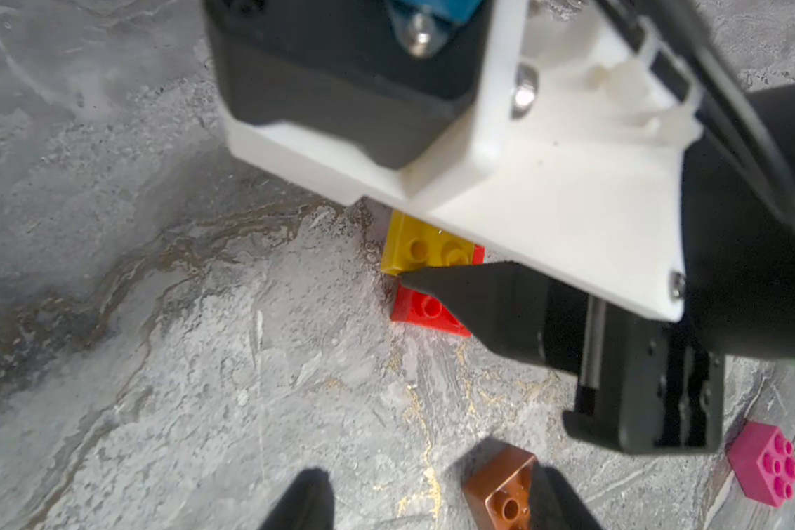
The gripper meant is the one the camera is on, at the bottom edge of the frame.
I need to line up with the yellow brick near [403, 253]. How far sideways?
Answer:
1.2 cm to the left.
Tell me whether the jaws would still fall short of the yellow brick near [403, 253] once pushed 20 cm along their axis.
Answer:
No.
